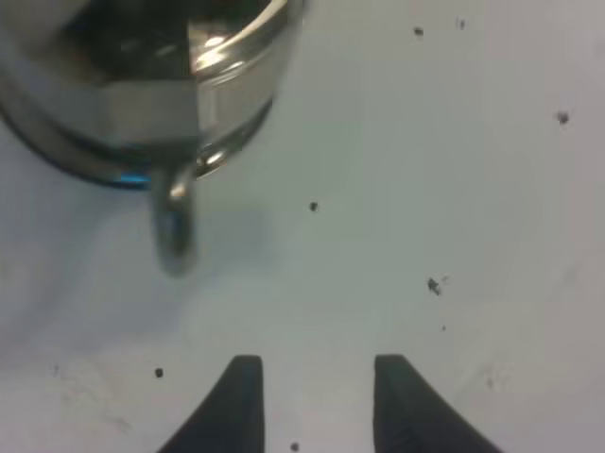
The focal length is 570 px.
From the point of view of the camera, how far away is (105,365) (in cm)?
19.6

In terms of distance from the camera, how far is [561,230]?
24.6 centimetres

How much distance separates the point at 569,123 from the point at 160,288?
182mm

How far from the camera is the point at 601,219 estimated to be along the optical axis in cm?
25.2

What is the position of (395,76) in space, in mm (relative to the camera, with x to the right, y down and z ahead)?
(37, -58, 226)

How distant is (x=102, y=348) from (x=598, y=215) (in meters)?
0.209

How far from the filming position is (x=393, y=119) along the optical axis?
0.738 feet

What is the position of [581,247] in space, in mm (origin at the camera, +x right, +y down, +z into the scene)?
(120, 10, 249)

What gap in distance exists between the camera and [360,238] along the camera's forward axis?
22.0cm

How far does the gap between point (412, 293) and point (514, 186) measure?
0.208 feet

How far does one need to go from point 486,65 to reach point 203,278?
0.143 meters

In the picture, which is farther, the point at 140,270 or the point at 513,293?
the point at 513,293

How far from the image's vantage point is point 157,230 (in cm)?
19.9

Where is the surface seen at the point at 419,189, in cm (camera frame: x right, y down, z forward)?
(4.7, -1.4, 22.7)

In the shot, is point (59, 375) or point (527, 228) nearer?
point (59, 375)

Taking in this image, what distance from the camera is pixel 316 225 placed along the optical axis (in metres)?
0.216

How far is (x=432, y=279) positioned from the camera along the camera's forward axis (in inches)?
8.98

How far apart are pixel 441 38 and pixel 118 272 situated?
6.04 inches

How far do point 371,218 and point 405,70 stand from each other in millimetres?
60

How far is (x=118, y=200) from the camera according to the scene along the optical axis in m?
0.197

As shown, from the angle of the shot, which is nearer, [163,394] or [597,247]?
[163,394]
